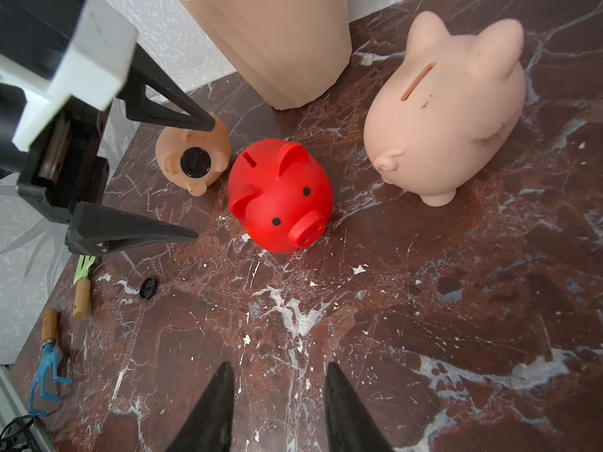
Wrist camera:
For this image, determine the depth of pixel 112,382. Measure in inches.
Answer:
approx. 13.5 in
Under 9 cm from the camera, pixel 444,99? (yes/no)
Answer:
no
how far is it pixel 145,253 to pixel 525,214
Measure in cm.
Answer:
approx. 51.1 cm
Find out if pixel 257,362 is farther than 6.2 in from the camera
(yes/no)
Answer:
yes
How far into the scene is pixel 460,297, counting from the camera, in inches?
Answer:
approx. 8.6 in
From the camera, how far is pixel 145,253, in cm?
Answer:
approx. 43.4 cm
